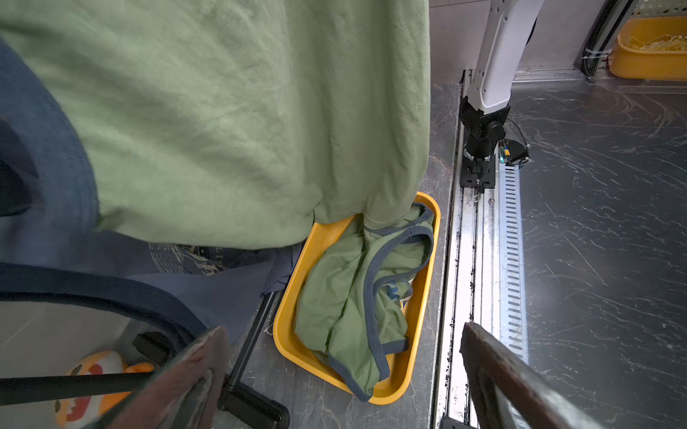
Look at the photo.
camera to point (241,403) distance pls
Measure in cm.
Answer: 41.4 cm.
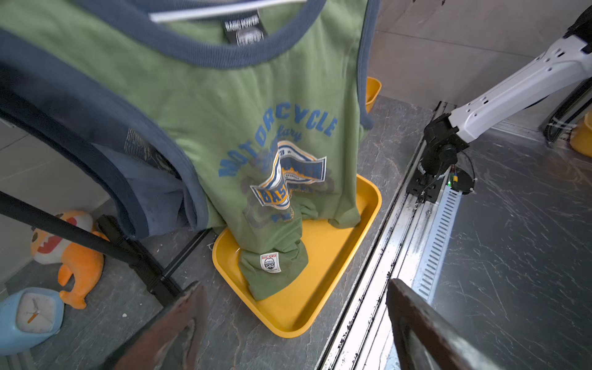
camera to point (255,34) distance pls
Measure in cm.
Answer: 19.6 cm.
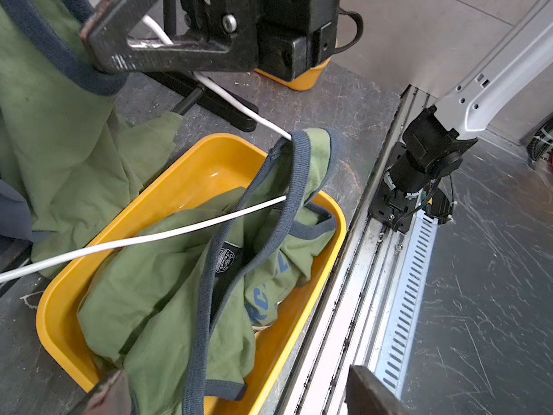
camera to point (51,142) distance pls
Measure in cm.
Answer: 20.7 cm.
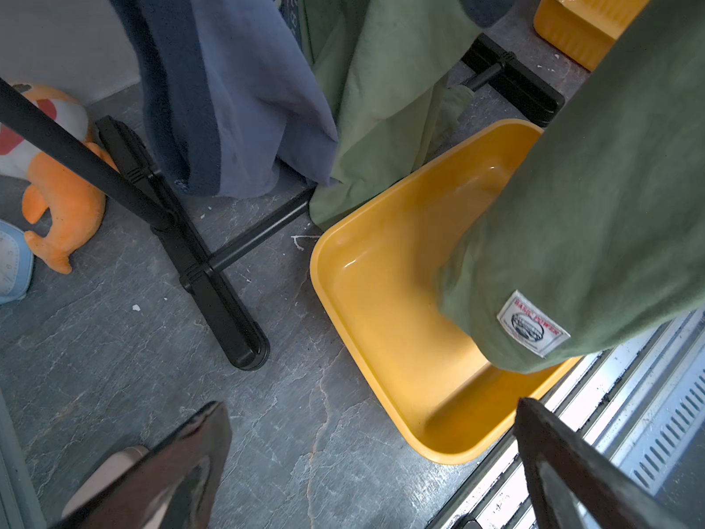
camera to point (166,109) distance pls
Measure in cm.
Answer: 12.9 cm.
